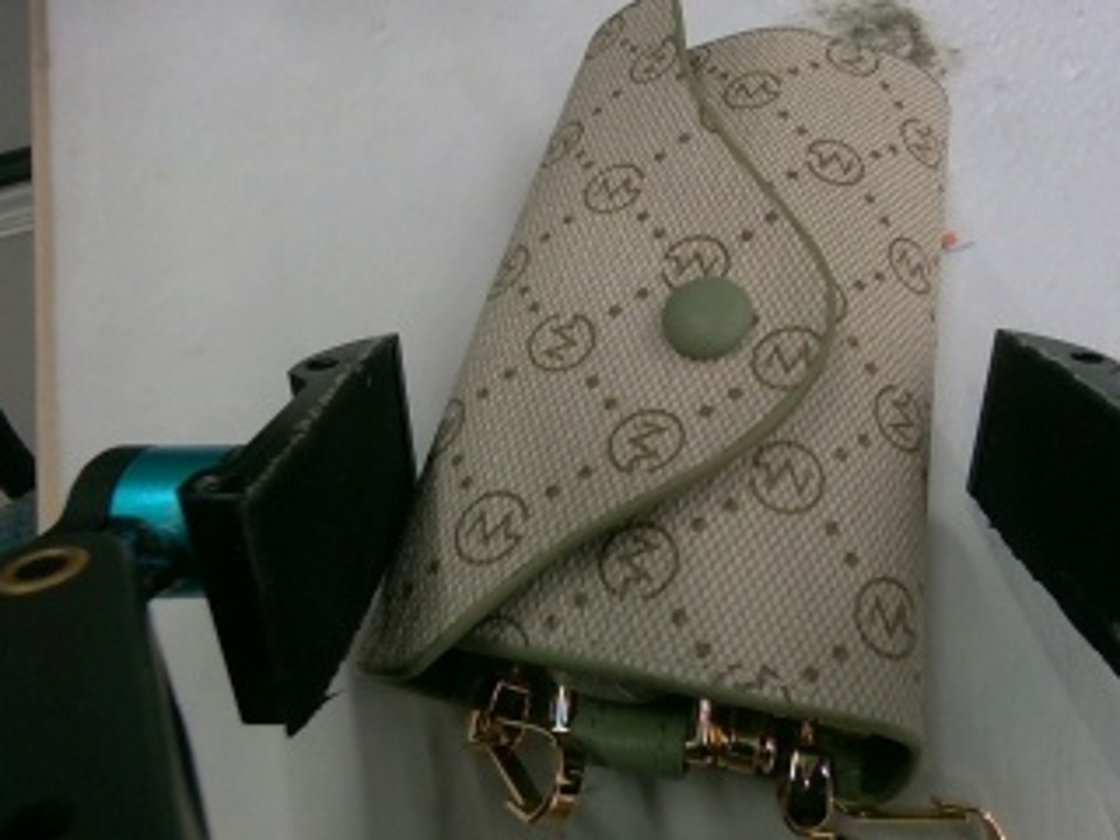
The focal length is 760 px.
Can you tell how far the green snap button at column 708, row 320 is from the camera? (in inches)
3.4in, roughly.
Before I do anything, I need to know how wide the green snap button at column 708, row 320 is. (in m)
About 0.010m, judging by the image.
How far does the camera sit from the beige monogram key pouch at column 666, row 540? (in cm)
It's 8.0cm away.
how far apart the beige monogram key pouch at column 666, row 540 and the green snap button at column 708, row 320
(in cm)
The distance is about 2.5cm.
